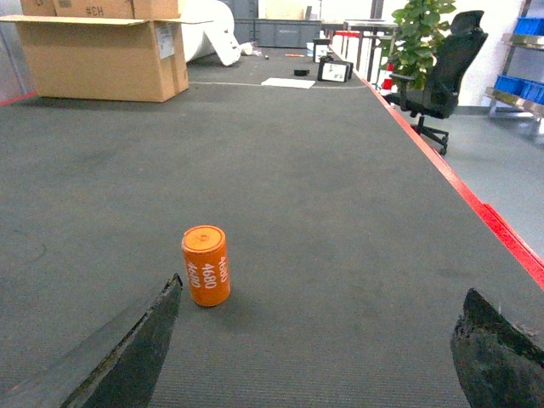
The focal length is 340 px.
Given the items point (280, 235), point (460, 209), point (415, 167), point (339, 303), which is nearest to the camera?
point (339, 303)

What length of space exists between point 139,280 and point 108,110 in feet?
2.785

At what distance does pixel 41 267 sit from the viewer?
0.430 m

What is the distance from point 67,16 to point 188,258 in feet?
3.740

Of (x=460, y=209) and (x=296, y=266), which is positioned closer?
(x=296, y=266)

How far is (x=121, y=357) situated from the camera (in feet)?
0.233

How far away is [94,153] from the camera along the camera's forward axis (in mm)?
767

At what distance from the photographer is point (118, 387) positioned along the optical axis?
0.230 ft

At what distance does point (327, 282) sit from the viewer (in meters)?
0.419

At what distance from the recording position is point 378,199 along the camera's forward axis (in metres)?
0.614

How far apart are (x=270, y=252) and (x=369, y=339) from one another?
17.3 cm

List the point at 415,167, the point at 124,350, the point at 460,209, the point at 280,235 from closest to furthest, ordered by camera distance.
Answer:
the point at 124,350
the point at 280,235
the point at 460,209
the point at 415,167

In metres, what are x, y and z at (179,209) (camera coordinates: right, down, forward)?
(-0.162, -0.003, 0.562)

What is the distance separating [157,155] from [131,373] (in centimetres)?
74.2

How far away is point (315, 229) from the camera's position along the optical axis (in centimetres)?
51.8

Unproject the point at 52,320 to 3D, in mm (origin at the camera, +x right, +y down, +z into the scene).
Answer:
(-239, 115, 360)

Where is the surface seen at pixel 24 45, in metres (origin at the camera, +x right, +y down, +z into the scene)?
(-0.816, -0.535, 1.096)

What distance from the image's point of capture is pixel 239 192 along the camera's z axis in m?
0.617

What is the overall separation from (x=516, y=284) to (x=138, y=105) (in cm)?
112.0

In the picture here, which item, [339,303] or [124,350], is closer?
[124,350]

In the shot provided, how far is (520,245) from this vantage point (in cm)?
50.0

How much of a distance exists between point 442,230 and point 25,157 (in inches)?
33.22

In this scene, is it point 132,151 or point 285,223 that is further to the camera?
point 132,151
